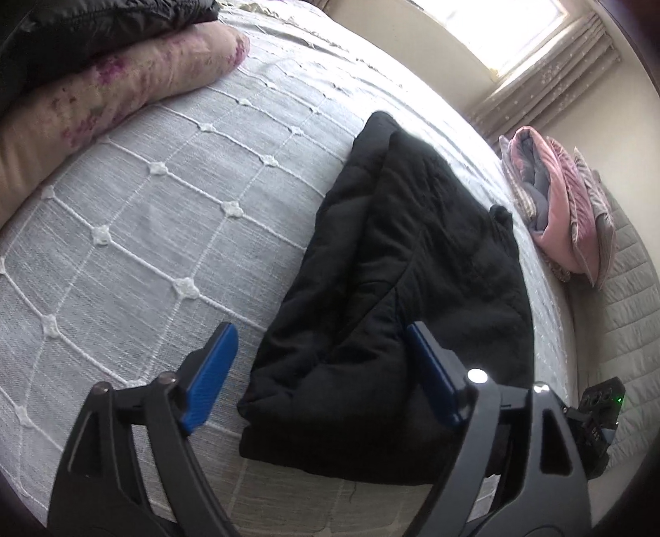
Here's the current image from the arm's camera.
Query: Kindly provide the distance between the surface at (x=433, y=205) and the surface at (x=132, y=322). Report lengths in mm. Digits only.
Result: 230
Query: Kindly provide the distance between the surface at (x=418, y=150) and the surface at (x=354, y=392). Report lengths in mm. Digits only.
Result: 197
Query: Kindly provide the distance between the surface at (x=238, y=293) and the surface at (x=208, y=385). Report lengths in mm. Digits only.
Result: 89
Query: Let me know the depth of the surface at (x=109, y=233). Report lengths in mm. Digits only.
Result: 127
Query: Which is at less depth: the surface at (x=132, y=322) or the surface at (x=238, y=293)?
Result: surface at (x=132, y=322)
